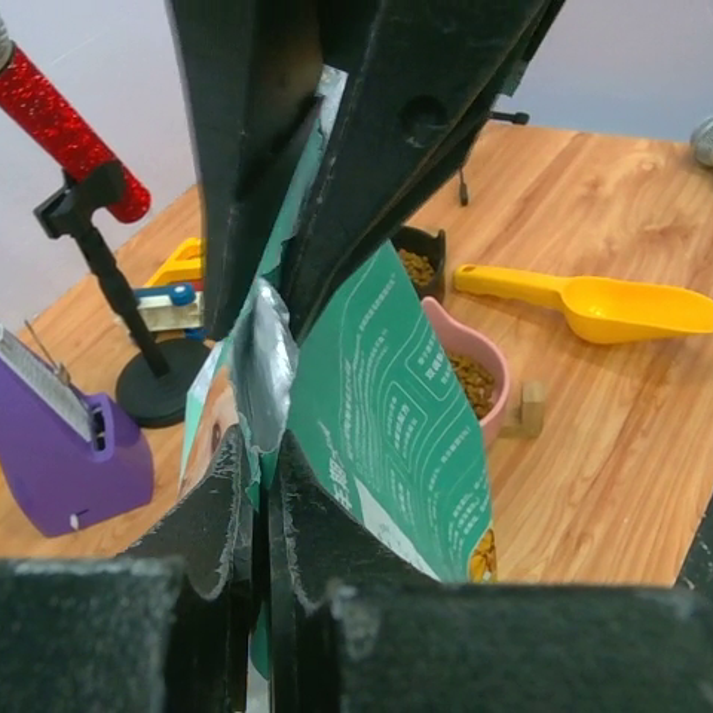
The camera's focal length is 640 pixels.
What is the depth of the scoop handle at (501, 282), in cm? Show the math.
Physical span ≈ 10.2 cm
Edge pixels: (455, 274), (560, 293)
Span in pixels = √((560 − 455)² + (293 − 274)²) = 107 px
Depth = focal length × physical span / span in pixels = 640 × 10.2 / 107 = 61.0 cm
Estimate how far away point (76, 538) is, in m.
0.555
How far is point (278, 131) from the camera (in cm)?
13.5
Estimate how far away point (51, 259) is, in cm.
79.3
